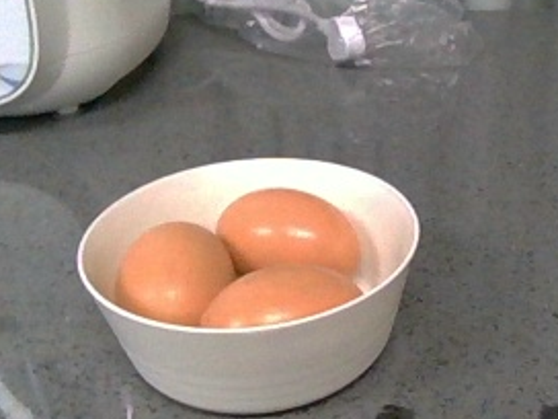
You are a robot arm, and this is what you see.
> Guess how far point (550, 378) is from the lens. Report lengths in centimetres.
28
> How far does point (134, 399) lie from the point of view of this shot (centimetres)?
29
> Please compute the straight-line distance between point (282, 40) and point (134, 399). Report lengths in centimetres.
39
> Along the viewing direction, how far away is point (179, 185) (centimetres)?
33
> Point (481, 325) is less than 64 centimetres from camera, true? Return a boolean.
True
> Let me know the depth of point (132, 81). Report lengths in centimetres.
59
